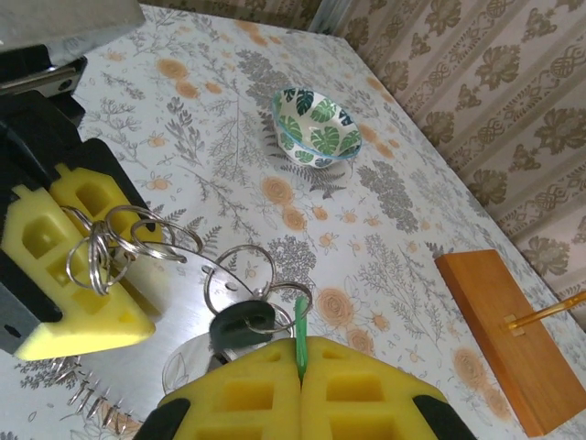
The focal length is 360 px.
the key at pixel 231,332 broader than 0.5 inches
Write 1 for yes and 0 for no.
1
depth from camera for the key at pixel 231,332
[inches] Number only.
4.8
